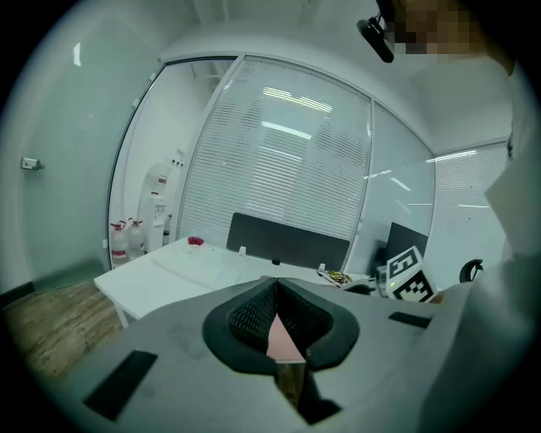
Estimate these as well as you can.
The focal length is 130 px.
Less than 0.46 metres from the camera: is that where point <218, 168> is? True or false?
False.
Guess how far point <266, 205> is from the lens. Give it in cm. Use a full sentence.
Looking through the camera, point <266, 205> is about 76.8 centimetres away.
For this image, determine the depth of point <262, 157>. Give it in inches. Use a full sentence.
The z-distance from the camera to point <262, 157> is 29.3 inches.
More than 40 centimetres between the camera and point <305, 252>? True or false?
True.
